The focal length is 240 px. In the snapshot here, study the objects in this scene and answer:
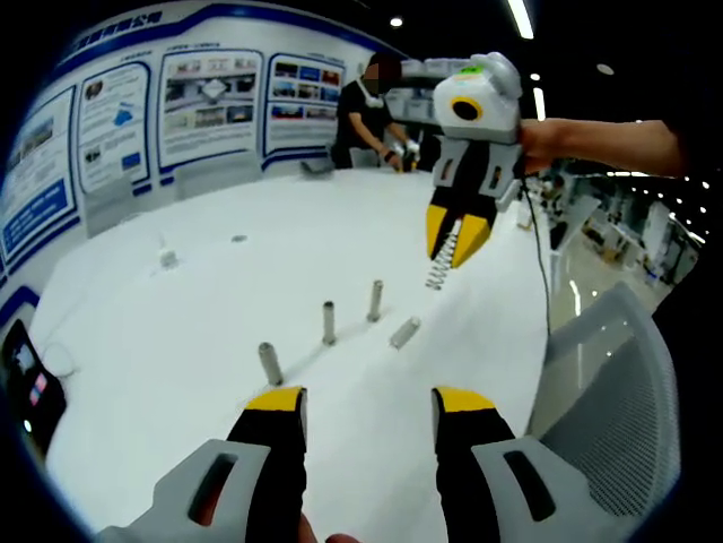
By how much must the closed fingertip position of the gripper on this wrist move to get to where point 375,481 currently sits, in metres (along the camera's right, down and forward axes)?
(0.005, 0.108, 0.028)

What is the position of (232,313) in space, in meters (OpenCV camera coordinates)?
(-0.181, 0.049, 0.287)

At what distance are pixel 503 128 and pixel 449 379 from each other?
0.254m

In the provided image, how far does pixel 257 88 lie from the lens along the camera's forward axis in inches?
58.11

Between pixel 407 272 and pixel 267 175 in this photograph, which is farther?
pixel 267 175

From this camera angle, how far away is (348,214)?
25.47 inches

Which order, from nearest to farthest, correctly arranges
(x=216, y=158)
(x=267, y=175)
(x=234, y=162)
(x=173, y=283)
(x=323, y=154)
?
(x=173, y=283) → (x=216, y=158) → (x=234, y=162) → (x=267, y=175) → (x=323, y=154)

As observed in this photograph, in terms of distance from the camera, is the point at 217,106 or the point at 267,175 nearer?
the point at 217,106

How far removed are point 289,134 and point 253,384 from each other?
7.972 ft

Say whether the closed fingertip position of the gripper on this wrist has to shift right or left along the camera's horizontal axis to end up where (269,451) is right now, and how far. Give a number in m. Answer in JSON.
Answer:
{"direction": "left", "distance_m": 0.034}

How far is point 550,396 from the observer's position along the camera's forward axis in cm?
22.9

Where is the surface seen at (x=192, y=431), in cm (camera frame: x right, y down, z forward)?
(-16.3, 14.5, 14.6)

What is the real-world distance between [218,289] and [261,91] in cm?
218.3

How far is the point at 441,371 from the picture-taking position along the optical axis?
248 mm

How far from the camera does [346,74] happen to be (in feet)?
6.595

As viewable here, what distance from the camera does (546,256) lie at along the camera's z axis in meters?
0.585

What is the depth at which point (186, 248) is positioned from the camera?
0.420 metres

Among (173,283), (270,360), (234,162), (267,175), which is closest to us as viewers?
(270,360)

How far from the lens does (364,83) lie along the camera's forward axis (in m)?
1.177

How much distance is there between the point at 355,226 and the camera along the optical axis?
1.880ft

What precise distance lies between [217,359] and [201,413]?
7.1cm

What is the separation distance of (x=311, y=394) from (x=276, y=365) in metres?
0.046

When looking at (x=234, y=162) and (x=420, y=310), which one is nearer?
(x=420, y=310)

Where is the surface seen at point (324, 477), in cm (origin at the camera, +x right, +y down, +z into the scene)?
(-3.3, 16.3, 14.3)

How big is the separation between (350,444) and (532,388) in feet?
0.736

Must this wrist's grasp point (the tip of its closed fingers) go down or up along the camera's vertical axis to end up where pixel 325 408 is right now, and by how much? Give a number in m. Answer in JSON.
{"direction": "down", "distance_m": 0.065}

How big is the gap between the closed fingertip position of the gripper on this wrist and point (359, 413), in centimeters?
11.0
